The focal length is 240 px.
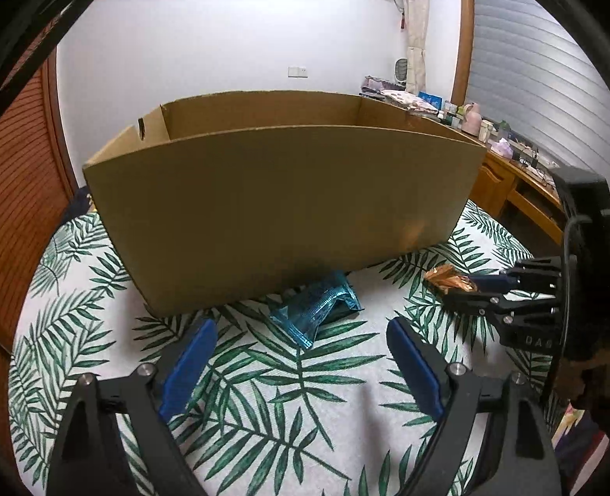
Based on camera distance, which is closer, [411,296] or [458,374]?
[458,374]

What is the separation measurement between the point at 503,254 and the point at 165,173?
1.206 feet

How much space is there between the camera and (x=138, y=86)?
1.09 meters

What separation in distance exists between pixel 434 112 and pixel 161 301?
1.91 metres

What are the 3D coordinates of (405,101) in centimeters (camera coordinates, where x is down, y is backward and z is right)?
(-105.9, -137.6, 71.7)

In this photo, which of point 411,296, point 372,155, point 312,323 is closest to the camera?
point 372,155

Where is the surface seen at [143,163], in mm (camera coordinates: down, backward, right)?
(-36, -81, -69)

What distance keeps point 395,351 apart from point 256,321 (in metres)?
0.10

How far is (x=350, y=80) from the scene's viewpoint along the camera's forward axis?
1.73 m

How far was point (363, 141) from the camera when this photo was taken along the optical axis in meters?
0.12

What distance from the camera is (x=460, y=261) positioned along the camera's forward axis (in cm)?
22.4

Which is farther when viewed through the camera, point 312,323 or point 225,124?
point 225,124

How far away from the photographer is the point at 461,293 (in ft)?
0.53

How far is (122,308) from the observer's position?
149 mm

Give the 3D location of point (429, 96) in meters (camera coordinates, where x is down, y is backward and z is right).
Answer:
(-1.219, -1.441, 0.995)

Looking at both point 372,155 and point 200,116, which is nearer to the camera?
point 372,155

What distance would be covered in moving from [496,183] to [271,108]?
1277 mm

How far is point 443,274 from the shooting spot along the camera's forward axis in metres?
0.19

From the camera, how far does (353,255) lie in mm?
185

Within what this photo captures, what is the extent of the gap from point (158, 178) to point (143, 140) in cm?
11.6

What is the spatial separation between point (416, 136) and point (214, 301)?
175 mm

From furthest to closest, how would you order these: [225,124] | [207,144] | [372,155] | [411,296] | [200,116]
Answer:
[225,124] > [200,116] > [411,296] > [372,155] > [207,144]

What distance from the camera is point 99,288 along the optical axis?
0.520 feet
